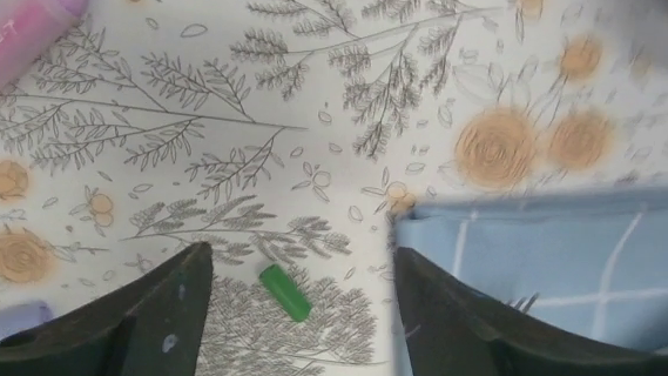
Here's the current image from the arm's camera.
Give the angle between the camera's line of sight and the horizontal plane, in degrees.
75
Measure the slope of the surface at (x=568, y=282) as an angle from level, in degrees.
9
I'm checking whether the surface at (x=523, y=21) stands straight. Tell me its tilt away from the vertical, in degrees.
90
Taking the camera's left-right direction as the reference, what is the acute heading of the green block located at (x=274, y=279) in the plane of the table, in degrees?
52
